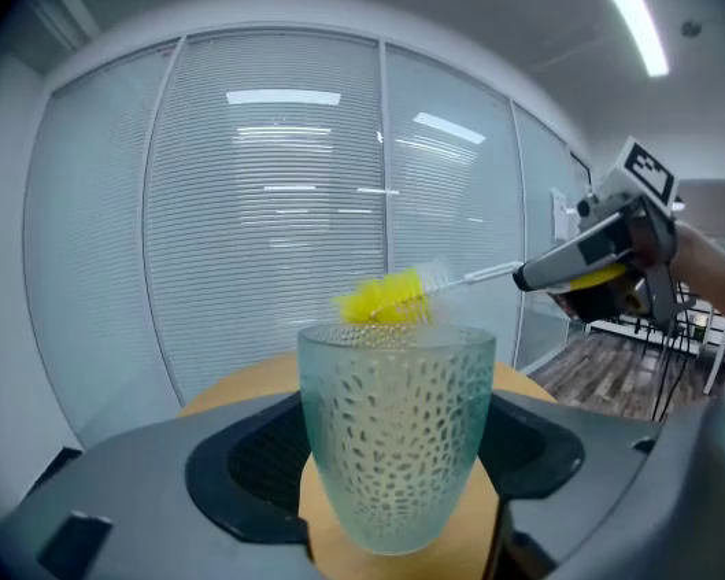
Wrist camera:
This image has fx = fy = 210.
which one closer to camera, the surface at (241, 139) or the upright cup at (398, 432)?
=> the upright cup at (398, 432)
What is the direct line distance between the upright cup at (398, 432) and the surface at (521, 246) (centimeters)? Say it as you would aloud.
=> one hundred sixty-eight centimetres
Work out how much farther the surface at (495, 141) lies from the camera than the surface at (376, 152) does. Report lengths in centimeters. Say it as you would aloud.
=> eighteen centimetres
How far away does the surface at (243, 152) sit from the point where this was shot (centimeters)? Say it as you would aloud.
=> seventy-one centimetres
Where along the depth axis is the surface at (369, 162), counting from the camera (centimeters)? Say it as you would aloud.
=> eighty-seven centimetres
